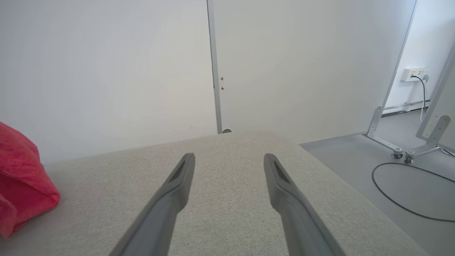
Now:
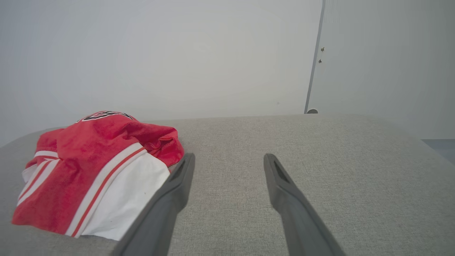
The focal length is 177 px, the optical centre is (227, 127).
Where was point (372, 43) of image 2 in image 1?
[259, 71]
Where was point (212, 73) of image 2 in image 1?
[118, 106]
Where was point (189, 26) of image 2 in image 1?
[85, 61]
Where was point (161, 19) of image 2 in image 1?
[51, 54]
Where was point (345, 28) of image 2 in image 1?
[236, 61]
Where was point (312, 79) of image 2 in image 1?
[219, 103]
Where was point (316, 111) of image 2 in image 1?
[230, 130]
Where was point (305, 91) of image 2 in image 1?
[213, 114]
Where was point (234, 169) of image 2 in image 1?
[124, 202]
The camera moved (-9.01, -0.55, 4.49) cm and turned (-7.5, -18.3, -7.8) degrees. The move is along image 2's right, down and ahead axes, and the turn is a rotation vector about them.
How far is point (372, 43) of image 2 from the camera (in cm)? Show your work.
Same point in image 1: (259, 71)
Lens distortion: too large to triangulate
Depth by eye ≈ 54.4 cm
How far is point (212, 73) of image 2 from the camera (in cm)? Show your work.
Same point in image 1: (118, 106)
Lens distortion: small
Corrected for the turn = (118, 106) rotated by (7.5, 18.3, 7.8) degrees = (188, 76)
Parallax in x = 188 - 212 = -24 px
Pixels from centre = 188 - 227 = -39 px
Depth = (focal length × move right - pixels from centre × move ahead) / parallax = (177 × (-9.01) - (-39) × 4.49) / (-24) = (-1594.77 - (-175.11)) / (-24) = -1419.66 / (-24) = 59.2 cm
